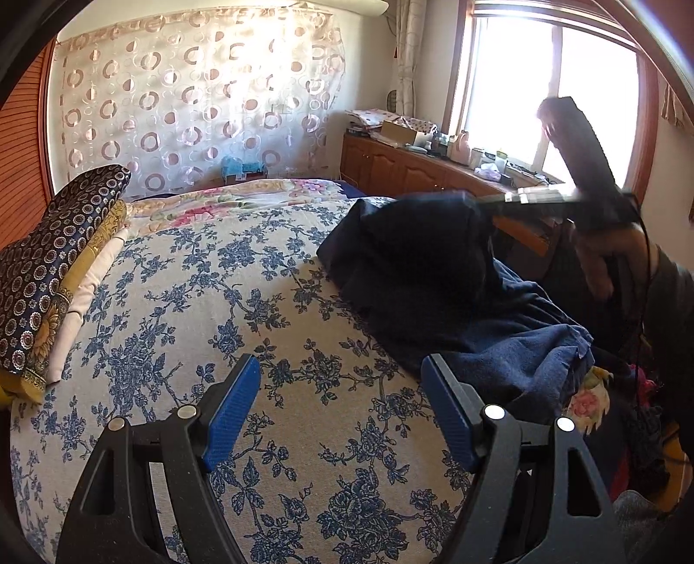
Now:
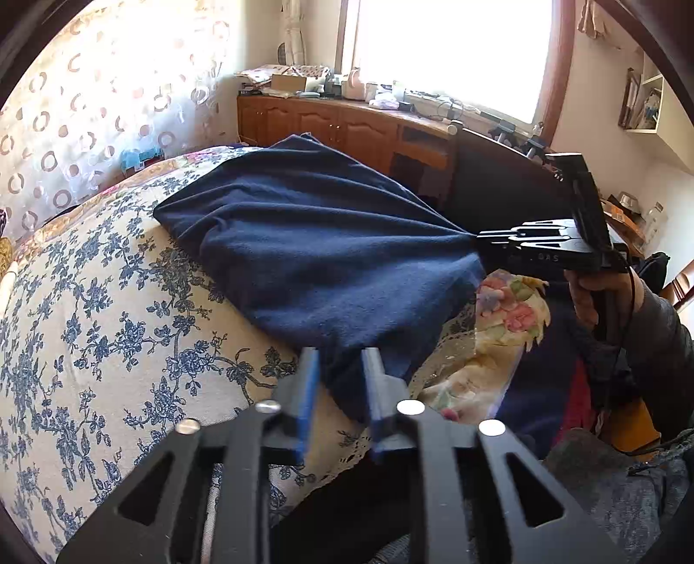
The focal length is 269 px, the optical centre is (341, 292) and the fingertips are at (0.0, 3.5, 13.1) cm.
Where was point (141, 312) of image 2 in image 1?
[332, 345]
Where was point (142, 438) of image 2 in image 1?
[343, 475]
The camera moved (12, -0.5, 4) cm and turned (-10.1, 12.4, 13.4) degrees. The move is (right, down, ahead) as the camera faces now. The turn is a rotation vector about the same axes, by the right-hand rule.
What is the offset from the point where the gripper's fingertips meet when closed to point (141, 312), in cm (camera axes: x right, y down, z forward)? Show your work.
Same point in image 1: (332, 345)
Lens distortion: too large to triangulate
Depth ≈ 18.1 cm
Right of the camera ≈ -17.0 cm
Down from the camera ≈ 1.7 cm
Offset = (right, down, depth) - fingertips = (-17.0, 1.7, 18.1) - (0.0, 3.5, 13.1) = (-17.0, -1.8, 5.0) cm
If I closed now, would that point be between the fingertips? no
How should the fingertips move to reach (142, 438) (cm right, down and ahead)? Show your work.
Same point in image 1: (343, 475)
Lens distortion: too large to triangulate
Depth ≈ 11.7 cm
Right of the camera ≈ -12.8 cm
Down from the camera ≈ 9.4 cm
Offset = (right, down, depth) - fingertips = (-12.8, 9.4, 11.7) - (0.0, 3.5, 13.1) = (-12.8, 5.9, -1.4) cm
If I closed now, would that point be between the fingertips? no
